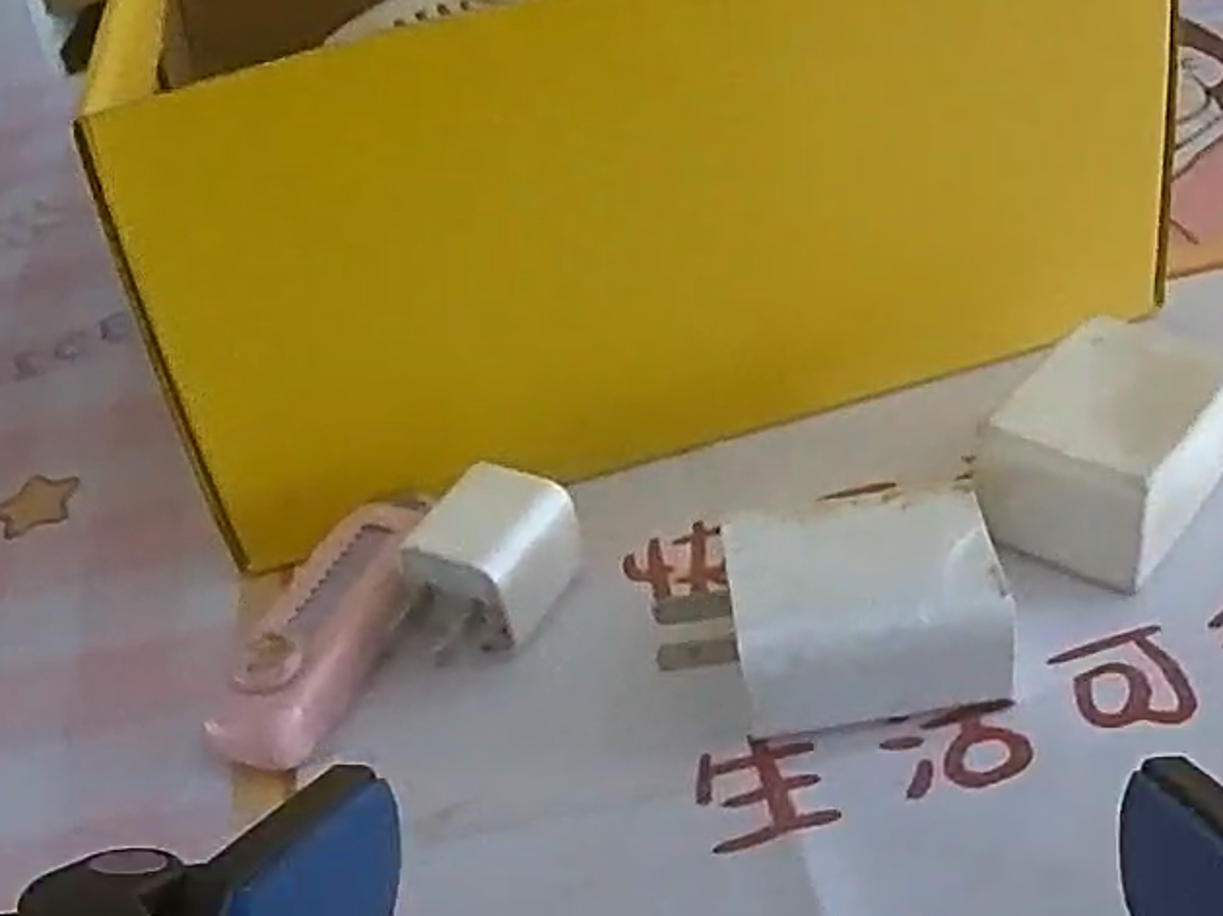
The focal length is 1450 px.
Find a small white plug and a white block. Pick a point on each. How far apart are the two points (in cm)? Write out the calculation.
Small white plug: pixel (490, 556), depth ≈ 28.3 cm
White block: pixel (1111, 445), depth ≈ 28.5 cm
Offset in the image plane ≈ 12.6 cm
Depth offset = 28.5 − 28.3 = 0.2 cm
Distance = √(offset in the image plane² + depth offset²) = √(12.6² + 0.2²) = 12.6 cm
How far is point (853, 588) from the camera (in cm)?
26.3
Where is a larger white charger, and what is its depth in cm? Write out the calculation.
Position in the image: (868, 623)
Edge pixels: (815, 503), (856, 726)
Size in pixels = √((856 − 815)² + (726 − 503)²) = 227 px
True size ≈ 4.4 cm
Distance from the camera = focal length × true size ÷ size in pixels = 1450 × 4.4 ÷ 227 = 28.1 cm
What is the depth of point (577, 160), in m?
0.29
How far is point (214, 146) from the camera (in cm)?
26.0
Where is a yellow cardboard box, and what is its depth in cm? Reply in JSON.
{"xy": [643, 183], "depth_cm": 29.7}
